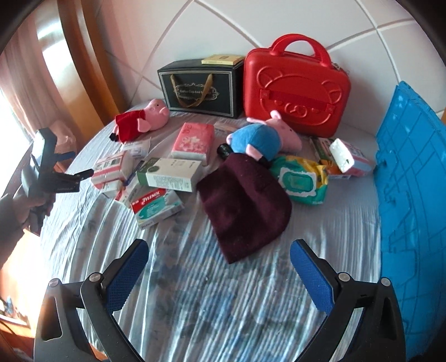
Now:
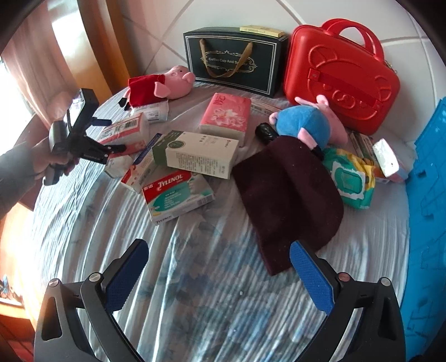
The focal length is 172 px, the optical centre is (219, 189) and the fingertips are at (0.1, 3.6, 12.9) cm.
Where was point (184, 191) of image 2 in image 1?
[161, 203]
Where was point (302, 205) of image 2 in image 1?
[253, 206]
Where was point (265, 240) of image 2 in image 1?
[221, 236]
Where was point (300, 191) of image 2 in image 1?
[249, 196]
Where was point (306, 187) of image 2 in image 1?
[253, 191]
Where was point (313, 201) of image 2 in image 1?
[261, 202]
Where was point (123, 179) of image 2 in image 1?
[116, 198]
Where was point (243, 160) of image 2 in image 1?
[206, 176]
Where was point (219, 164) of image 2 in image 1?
[184, 181]
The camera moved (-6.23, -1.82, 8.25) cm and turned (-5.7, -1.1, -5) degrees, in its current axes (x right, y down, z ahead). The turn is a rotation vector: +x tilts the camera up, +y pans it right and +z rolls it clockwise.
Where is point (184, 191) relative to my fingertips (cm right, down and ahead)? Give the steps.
Match in image 1: (161, 203)
Lens distortion: too large to triangulate
Estimated depth ≈ 26.8 cm
Right of the camera = (x - centre x) · depth / focal length = (184 - 219) · 26.8 / 172 = -5.5 cm
Down from the camera = (y - centre y) · depth / focal length = (191 - 189) · 26.8 / 172 = 0.3 cm
Offset = (right, down, depth) - fingertips = (-5.5, 0.3, 26.8) - (0.1, 3.6, 12.9) = (-5.6, -3.3, 13.9) cm
Between the fingers? no
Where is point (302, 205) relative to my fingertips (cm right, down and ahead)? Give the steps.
Match in image 1: (253, 206)
Lens distortion: too large to triangulate
Estimated depth ≈ 25.1 cm
Right of the camera ≈ 13.3 cm
Down from the camera ≈ 2.5 cm
Offset = (right, down, depth) - fingertips = (13.3, 2.5, 25.1) - (0.1, 3.6, 12.9) = (13.2, -1.1, 12.2) cm
Between the fingers? no
